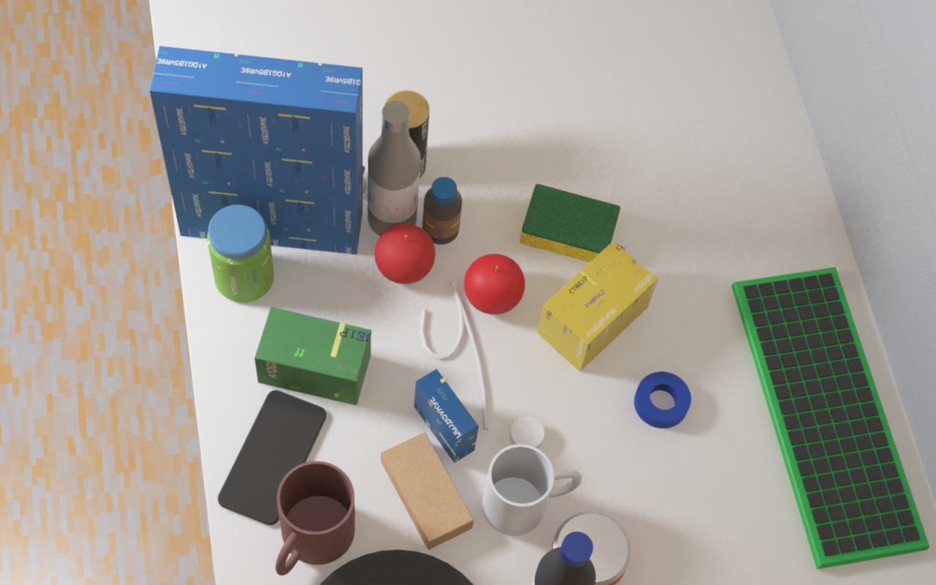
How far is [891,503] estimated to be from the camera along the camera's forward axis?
175.9 centimetres

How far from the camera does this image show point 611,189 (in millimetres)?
1945

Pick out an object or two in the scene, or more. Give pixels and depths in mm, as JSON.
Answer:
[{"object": "box", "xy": [262, 143], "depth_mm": 1676}]

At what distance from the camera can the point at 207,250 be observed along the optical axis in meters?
1.872

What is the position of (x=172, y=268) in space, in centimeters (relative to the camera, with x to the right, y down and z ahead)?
(-49.1, -4.1, 260.3)

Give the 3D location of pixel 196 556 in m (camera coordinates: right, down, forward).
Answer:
(-0.413, 0.402, 2.382)

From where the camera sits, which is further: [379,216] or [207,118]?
[379,216]

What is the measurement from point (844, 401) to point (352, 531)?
590 mm

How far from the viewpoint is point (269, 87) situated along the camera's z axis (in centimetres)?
161.5

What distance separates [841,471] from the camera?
5.826 ft

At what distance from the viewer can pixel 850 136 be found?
6.180 ft

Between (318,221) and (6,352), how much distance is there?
91.9 centimetres

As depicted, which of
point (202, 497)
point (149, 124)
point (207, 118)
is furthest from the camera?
point (149, 124)

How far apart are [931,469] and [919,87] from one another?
1.426ft

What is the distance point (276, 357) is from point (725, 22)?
2.549 ft

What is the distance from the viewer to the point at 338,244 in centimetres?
186.1

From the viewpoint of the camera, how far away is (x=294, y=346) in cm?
174.4

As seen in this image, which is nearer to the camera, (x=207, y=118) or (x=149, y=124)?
(x=207, y=118)
